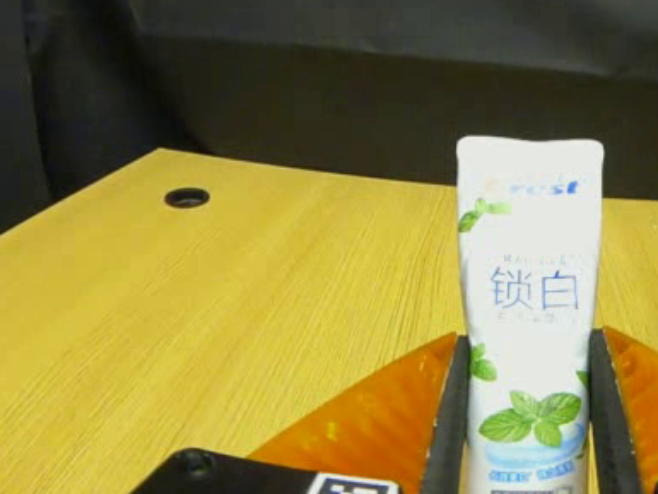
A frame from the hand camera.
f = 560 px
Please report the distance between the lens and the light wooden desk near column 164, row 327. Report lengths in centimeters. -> Maybe 41 cm.
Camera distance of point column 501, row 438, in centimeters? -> Depth: 12 cm.
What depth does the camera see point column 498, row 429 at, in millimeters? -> Maybe 125 mm.
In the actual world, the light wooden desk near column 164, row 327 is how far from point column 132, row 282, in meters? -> It comes to 0.08 m.
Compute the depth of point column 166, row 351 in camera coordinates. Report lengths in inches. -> Looks like 15 in.
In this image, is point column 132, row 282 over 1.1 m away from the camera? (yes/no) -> No.
